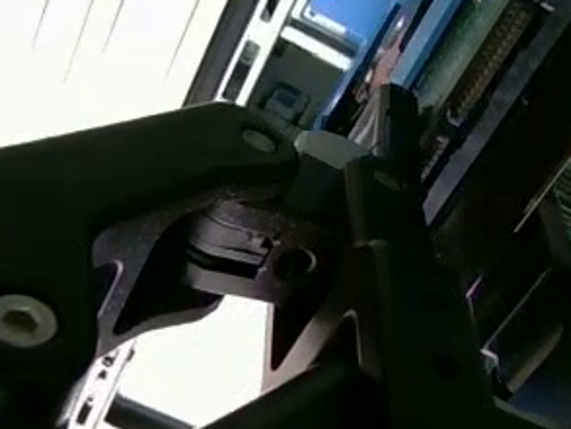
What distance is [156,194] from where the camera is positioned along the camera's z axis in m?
0.094

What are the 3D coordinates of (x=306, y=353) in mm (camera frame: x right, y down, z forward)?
(3, 18, 103)

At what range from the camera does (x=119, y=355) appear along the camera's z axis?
39.1 centimetres

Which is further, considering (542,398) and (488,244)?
(488,244)

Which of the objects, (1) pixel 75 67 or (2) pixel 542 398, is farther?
(1) pixel 75 67

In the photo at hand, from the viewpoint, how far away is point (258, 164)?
0.348 ft

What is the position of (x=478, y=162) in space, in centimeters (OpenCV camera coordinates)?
(3.3, -0.9, 12.9)

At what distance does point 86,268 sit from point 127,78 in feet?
1.422

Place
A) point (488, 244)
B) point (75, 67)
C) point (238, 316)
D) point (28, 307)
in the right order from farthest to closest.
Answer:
point (75, 67), point (238, 316), point (488, 244), point (28, 307)

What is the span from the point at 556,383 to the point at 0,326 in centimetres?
7.7

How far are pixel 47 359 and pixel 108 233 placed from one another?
0.021m

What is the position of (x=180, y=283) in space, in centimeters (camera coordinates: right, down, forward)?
(-1.4, 1.0, 10.9)

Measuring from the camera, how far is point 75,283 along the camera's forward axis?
3.08 inches

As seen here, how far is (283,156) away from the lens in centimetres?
11.0

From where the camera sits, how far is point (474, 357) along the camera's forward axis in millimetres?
86

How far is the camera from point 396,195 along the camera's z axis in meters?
0.112

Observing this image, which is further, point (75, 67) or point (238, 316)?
point (75, 67)

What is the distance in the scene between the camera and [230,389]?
0.401m

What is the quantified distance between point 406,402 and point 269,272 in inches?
1.57

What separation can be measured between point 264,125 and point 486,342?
0.183 ft

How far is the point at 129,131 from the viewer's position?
0.102m

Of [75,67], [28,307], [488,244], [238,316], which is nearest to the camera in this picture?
[28,307]

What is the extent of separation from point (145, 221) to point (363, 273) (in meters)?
0.027
